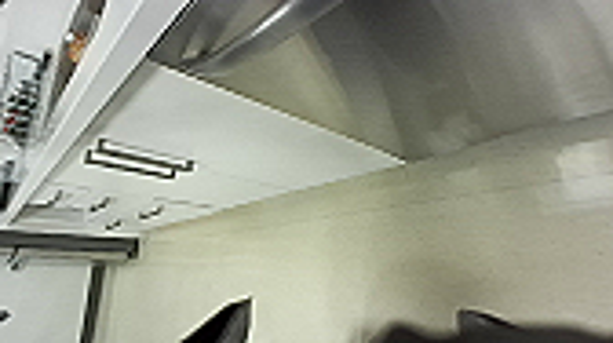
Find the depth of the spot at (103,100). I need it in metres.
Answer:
0.539
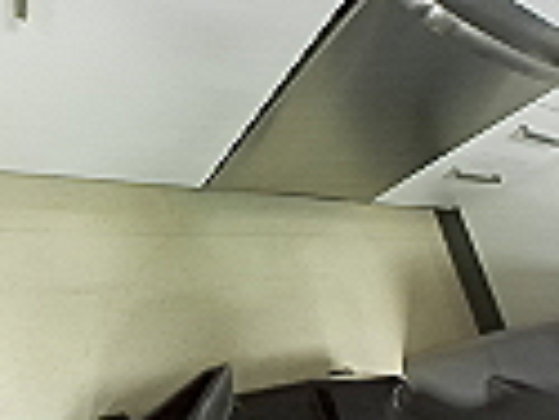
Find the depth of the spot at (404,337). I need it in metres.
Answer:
1.365
